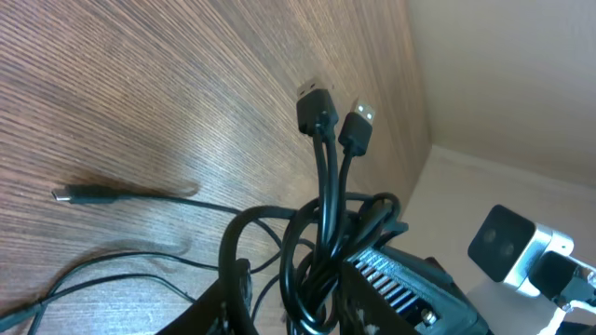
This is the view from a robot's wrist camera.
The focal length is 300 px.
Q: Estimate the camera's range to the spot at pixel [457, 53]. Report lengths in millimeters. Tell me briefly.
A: The spot at pixel [457, 53] sits about 475 mm away.
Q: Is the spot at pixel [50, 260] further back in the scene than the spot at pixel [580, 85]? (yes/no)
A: no
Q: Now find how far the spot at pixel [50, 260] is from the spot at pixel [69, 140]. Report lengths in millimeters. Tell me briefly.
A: It's about 70 mm.
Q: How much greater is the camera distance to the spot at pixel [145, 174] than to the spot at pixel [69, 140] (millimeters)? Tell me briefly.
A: The spot at pixel [145, 174] is 40 mm farther back.
